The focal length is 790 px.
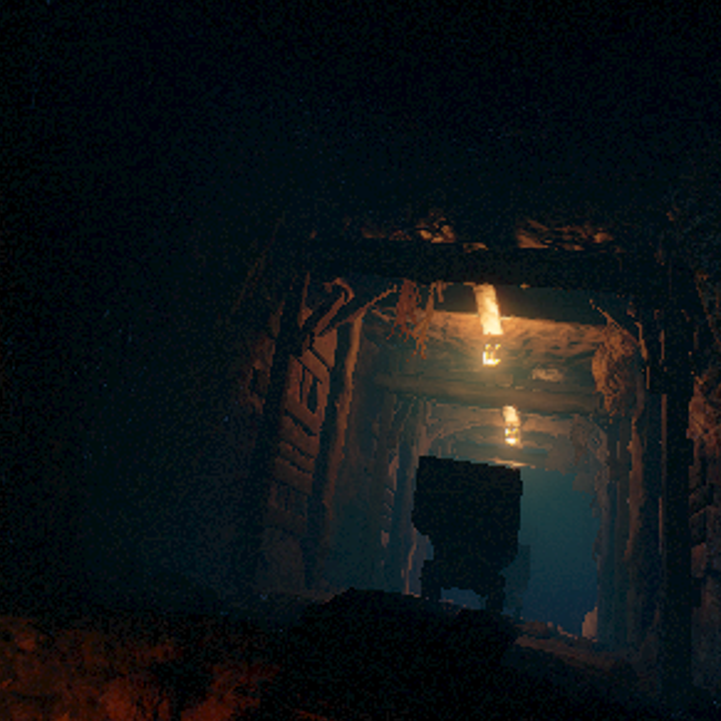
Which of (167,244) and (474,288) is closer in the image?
(167,244)

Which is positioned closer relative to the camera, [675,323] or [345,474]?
[675,323]

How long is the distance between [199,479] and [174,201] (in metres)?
3.70

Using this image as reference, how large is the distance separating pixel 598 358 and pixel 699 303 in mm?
3080

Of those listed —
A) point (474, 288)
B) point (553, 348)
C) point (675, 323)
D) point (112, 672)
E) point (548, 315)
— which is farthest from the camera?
point (553, 348)

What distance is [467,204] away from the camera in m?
8.95

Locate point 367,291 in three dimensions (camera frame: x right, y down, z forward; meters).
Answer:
(0.10, -1.05, 11.30)

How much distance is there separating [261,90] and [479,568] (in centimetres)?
519

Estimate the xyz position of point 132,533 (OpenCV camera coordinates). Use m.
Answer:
(-2.27, 1.66, 8.11)

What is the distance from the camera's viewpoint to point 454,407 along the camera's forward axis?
1930cm

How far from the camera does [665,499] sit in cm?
812

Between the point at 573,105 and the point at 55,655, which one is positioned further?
the point at 573,105

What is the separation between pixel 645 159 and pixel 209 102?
4.13 m

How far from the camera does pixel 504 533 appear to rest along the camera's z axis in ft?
27.4

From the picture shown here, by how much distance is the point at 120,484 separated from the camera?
779 cm

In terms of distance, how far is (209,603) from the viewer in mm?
6985

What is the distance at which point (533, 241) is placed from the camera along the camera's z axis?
9574mm

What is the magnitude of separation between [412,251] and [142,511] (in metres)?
3.99

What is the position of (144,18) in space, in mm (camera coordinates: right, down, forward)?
(-1833, -2926, 6282)

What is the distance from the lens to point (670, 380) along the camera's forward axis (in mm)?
8303

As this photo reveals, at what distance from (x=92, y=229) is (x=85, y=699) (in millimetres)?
3278

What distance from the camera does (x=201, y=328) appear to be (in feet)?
27.1

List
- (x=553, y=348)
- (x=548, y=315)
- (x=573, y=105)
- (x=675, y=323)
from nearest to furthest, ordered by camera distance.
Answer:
(x=573, y=105) < (x=675, y=323) < (x=548, y=315) < (x=553, y=348)
